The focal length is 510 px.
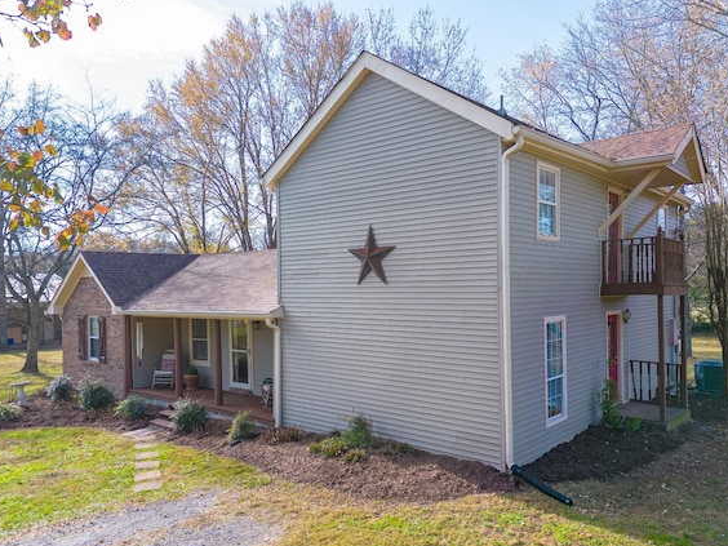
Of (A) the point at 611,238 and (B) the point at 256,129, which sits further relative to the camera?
(B) the point at 256,129

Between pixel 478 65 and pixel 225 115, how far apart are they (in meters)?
12.5

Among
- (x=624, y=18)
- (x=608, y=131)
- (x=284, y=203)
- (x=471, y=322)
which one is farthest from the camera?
(x=608, y=131)

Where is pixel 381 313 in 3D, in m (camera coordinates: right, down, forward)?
(0.31, 0.73, 9.31)

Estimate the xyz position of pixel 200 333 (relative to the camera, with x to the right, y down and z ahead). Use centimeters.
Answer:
(-467, 174, 1453)

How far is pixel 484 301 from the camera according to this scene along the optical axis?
804 cm

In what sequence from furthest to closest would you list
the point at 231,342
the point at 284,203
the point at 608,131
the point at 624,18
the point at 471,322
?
the point at 608,131
the point at 624,18
the point at 231,342
the point at 284,203
the point at 471,322

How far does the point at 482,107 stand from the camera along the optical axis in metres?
7.99

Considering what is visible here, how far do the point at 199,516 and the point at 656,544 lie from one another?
558 cm

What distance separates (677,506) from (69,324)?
16.6m

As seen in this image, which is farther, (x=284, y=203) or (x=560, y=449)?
(x=284, y=203)

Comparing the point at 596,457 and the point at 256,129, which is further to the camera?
the point at 256,129

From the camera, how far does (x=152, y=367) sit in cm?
1482

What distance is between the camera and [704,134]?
47.1 feet

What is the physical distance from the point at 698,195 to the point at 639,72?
640 cm

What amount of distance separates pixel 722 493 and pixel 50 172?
22.6 m

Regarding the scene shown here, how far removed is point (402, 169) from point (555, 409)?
199 inches

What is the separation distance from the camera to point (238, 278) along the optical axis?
563 inches

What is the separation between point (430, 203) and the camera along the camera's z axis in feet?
28.7

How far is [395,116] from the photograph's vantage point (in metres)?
9.24

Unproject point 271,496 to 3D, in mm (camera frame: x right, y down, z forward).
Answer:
(-1341, 3244, 7340)

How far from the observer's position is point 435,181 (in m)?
8.68

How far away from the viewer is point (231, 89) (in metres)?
25.5
